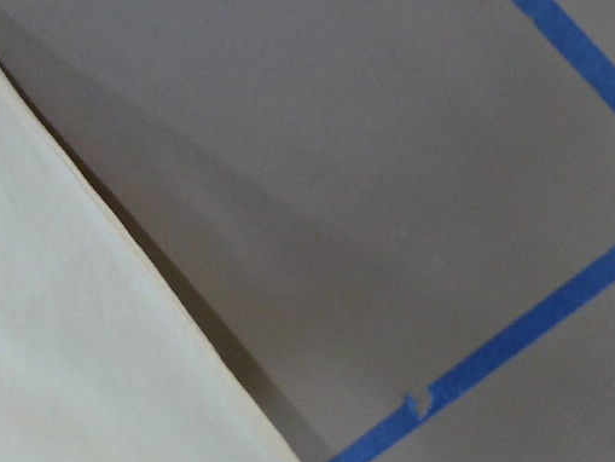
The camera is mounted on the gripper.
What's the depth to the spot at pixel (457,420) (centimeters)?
about 21 cm
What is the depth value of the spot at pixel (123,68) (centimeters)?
about 23 cm
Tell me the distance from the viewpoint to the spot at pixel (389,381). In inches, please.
about 8 in
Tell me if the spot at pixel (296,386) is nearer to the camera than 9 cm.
no
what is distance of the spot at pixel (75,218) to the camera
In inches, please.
about 9 in
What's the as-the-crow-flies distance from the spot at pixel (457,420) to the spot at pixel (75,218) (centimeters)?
about 17 cm
